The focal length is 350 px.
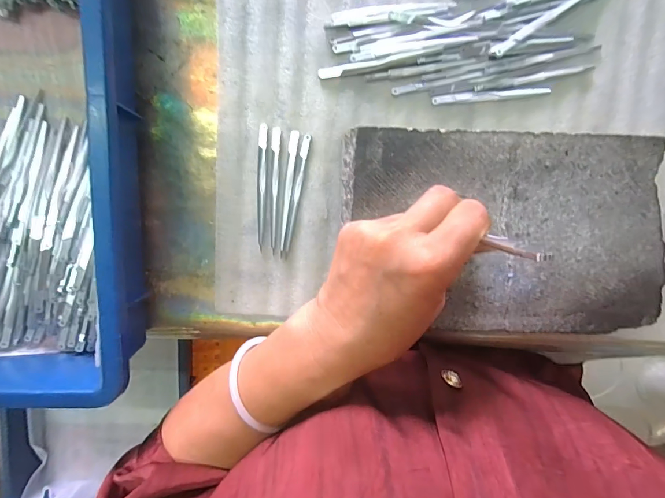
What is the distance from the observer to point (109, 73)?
9.19 inches

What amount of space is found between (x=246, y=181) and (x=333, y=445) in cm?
21.7

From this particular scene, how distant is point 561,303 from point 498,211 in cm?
8.9

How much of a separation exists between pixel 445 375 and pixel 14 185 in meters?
0.362

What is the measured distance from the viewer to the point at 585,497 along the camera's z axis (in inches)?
6.57

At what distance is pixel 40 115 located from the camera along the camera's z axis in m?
0.290

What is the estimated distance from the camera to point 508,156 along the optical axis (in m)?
0.257

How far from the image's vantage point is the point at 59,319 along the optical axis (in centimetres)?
29.3

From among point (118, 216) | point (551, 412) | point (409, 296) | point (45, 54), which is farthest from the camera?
point (45, 54)

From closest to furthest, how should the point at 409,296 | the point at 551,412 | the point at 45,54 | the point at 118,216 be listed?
the point at 409,296
the point at 551,412
the point at 118,216
the point at 45,54

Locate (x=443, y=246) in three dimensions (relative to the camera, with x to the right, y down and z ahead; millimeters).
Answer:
(54, -1, 171)

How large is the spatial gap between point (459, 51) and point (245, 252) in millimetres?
250

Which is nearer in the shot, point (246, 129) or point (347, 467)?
point (347, 467)

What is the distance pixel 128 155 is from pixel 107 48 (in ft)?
0.229

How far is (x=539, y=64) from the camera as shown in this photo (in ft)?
0.985

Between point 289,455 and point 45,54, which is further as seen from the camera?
point 45,54

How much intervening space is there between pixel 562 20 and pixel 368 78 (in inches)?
6.67

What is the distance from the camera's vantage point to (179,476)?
0.764 feet

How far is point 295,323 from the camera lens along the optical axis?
0.712ft

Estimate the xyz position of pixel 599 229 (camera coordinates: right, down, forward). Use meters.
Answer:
(0.201, -0.015, 0.265)

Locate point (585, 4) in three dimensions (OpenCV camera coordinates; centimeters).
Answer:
(21.4, -20.7, 29.7)

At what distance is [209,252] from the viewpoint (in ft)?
1.041

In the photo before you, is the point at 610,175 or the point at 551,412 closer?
the point at 551,412
